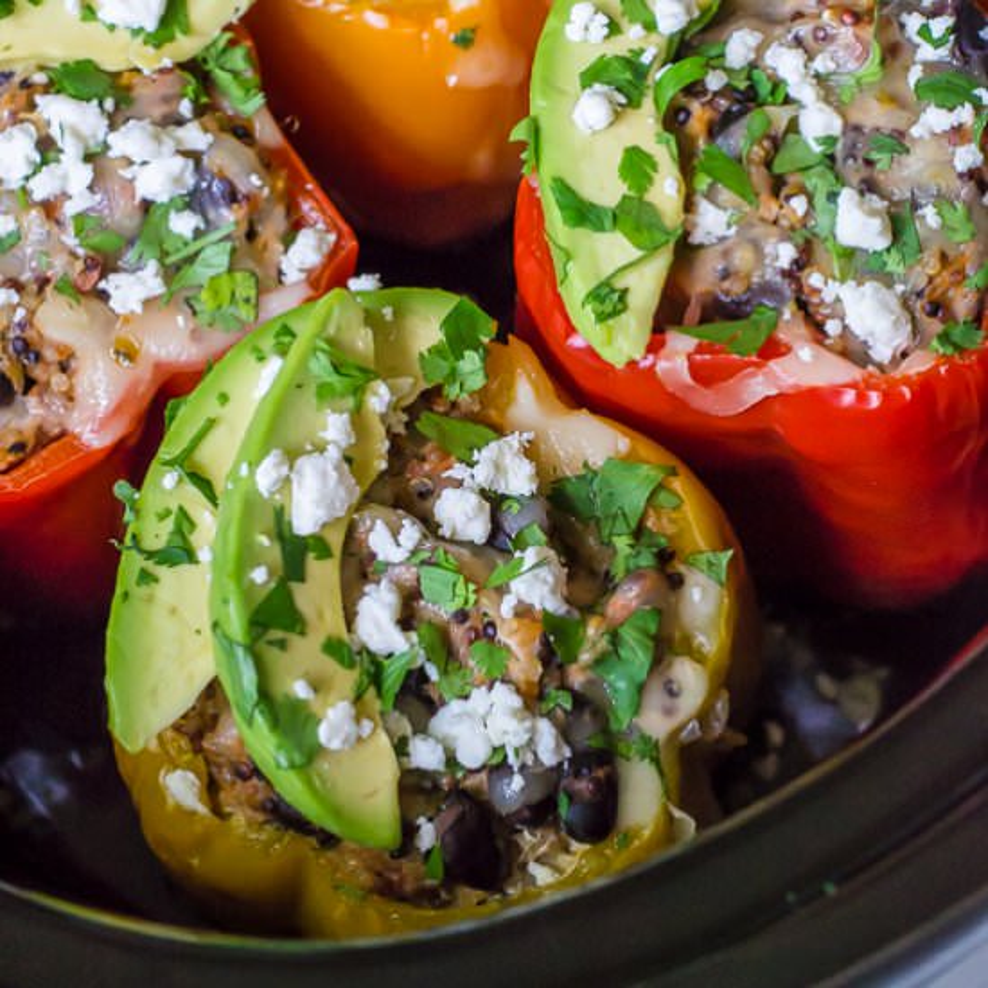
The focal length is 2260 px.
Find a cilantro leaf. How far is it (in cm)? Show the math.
Location: (629, 663)
Opposite edges: (613, 728), (642, 608)
Size in pixels = sqrt((642 - 613)^2 + (728 - 608)^2) = 123 px
True size: about 1.6 cm
Distance = focal length * true size / size in pixels = 2260 * 1.6 / 123 = 29.4 cm
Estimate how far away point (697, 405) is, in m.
0.327
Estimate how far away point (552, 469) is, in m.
0.315
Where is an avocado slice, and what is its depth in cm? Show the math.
Location: (189, 523)
Opposite edges: (124, 746), (264, 326)
Size in pixels = sqrt((264 - 124)^2 + (746 - 326)^2) = 443 px
True size: about 5.9 cm
Distance = focal length * true size / size in pixels = 2260 * 5.9 / 443 = 30.1 cm
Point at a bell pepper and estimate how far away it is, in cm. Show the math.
Location: (338, 873)
Opposite edges: (220, 917), (705, 491)
Size in pixels = sqrt((705 - 220)^2 + (917 - 491)^2) = 646 px
True size: about 8.7 cm
Distance = focal length * true size / size in pixels = 2260 * 8.7 / 646 = 30.4 cm
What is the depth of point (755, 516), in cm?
35.6
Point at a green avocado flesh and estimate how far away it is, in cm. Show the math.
Location: (268, 559)
Opposite edges: (273, 785), (300, 311)
Size in pixels = sqrt((300 - 273)^2 + (785 - 311)^2) = 475 px
True size: about 6.2 cm
Distance = focal length * true size / size in pixels = 2260 * 6.2 / 475 = 29.5 cm
